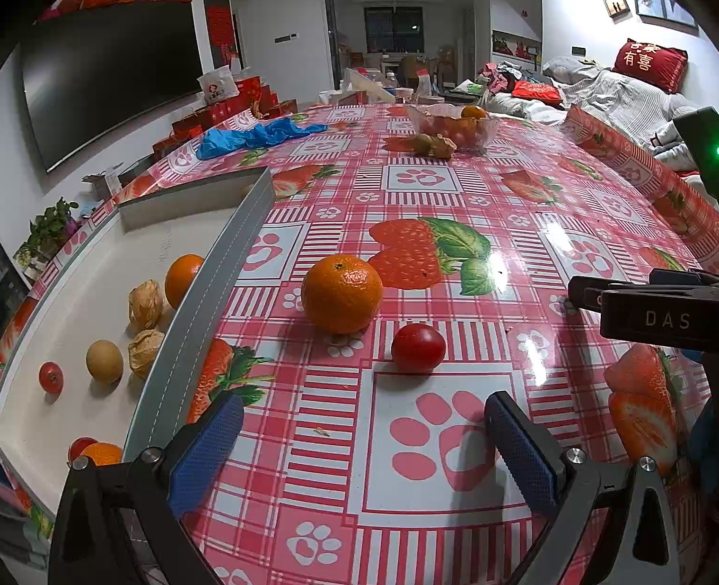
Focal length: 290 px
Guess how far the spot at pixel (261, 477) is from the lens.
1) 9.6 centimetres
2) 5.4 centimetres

1

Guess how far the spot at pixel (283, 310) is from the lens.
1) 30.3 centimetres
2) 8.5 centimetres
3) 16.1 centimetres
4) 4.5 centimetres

3

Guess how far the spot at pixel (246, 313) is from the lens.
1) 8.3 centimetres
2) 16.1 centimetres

2

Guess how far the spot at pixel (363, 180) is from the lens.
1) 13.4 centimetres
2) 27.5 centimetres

2

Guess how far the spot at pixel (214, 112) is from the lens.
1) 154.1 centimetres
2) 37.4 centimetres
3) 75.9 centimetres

1

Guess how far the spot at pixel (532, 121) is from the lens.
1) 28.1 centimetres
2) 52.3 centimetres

2

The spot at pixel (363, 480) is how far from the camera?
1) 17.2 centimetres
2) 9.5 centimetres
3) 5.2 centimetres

2

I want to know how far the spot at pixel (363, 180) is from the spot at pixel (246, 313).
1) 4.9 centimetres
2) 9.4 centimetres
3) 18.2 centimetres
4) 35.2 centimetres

3

